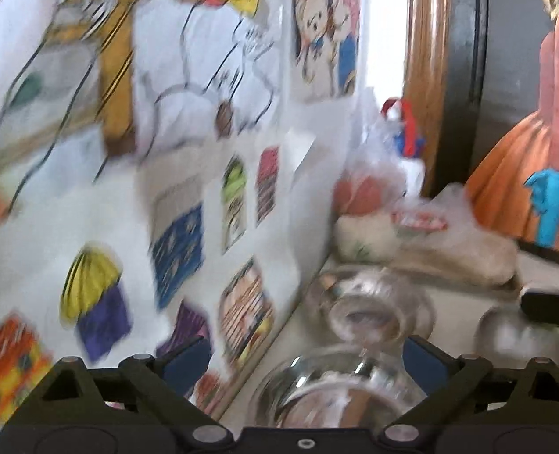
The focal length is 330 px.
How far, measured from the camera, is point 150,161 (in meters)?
0.151

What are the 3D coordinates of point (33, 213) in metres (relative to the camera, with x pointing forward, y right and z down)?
(0.097, -0.092, -0.008)

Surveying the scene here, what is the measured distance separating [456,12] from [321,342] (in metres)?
0.782

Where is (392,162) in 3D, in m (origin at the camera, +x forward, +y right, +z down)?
(0.469, 0.168, -0.101)

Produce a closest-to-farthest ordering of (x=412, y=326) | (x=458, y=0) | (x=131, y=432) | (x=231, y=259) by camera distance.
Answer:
(x=131, y=432), (x=231, y=259), (x=412, y=326), (x=458, y=0)

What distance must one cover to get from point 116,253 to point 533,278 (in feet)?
1.933

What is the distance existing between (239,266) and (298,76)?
18.2cm

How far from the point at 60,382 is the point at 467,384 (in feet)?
0.380

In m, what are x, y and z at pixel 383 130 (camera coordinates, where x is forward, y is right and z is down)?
(0.475, 0.158, -0.152)

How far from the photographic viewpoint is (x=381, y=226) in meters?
0.443

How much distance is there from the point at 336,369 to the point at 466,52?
29.68 inches

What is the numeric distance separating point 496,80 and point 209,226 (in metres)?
0.770

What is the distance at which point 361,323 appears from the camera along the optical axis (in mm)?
368

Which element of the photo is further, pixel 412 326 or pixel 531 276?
pixel 531 276

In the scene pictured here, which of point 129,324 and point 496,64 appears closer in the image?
point 129,324

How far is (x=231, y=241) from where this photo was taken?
24.1 cm

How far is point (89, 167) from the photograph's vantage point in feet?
0.390

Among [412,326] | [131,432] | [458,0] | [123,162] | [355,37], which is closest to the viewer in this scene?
[131,432]

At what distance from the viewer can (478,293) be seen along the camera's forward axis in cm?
40.5

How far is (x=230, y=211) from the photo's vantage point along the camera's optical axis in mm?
232

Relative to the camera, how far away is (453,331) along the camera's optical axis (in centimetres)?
34.7

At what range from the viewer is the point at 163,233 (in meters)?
0.168

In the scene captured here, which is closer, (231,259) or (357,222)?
(231,259)
